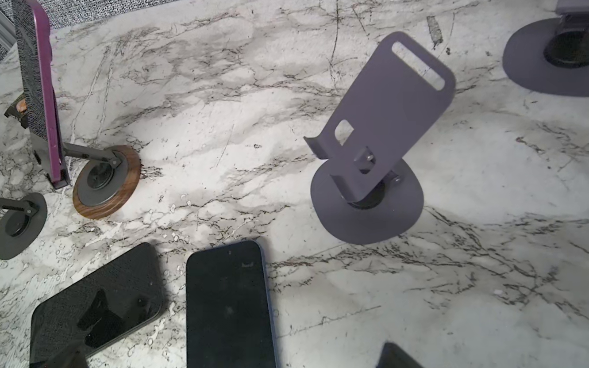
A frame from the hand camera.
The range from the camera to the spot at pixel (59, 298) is 260 mm.
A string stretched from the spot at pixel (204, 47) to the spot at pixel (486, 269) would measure 408 mm.
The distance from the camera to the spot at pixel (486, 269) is 230 mm.
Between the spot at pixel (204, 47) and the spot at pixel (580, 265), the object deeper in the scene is the spot at pixel (204, 47).
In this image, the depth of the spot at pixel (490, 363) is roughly 204 mm.
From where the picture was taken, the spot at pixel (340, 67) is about 352 mm away.
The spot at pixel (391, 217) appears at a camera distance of 257 mm.
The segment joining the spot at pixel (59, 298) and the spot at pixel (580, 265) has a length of 420 mm.
